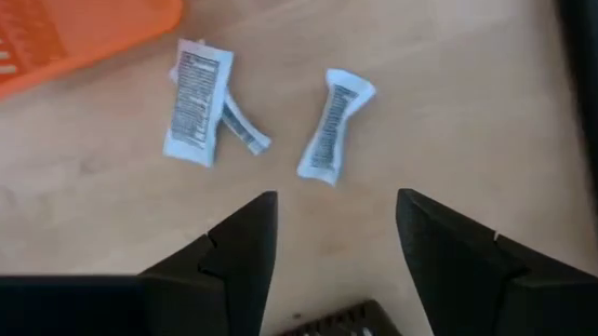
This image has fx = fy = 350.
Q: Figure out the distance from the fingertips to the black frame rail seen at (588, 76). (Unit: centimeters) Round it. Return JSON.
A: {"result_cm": 17}
